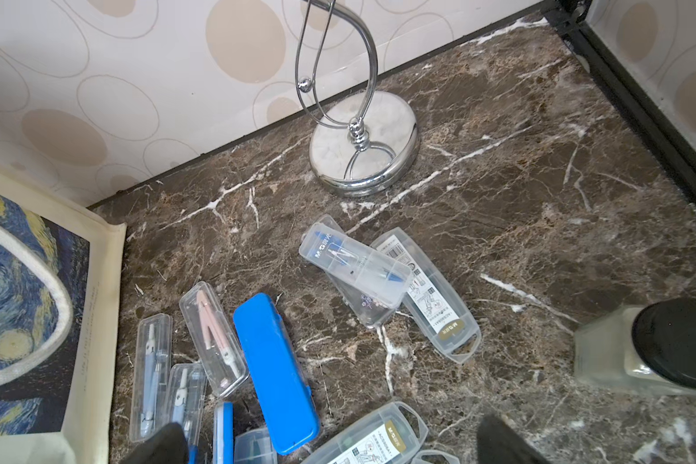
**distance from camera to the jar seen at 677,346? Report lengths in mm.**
Its depth is about 154 millimetres.

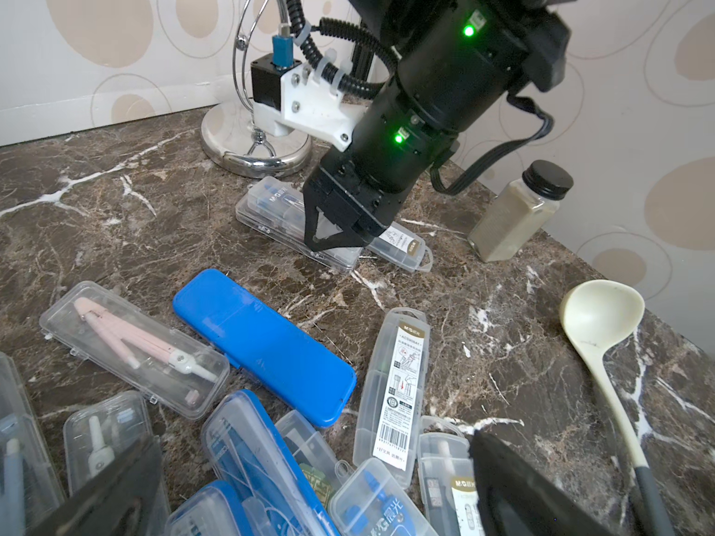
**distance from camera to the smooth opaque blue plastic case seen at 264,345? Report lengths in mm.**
Its depth is about 244 millimetres.

